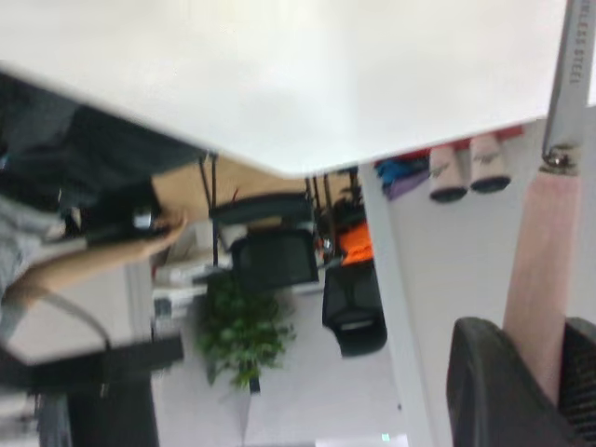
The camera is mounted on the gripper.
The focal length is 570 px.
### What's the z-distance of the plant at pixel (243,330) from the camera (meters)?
roughly 3.146 m

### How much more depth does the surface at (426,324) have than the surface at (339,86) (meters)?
roughly 0.896 m

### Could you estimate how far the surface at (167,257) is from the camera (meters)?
roughly 2.993 m

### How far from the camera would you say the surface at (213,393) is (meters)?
roughly 3.010 m

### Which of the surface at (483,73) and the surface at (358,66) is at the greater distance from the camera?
the surface at (483,73)

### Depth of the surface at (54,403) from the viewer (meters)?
roughly 0.424 m

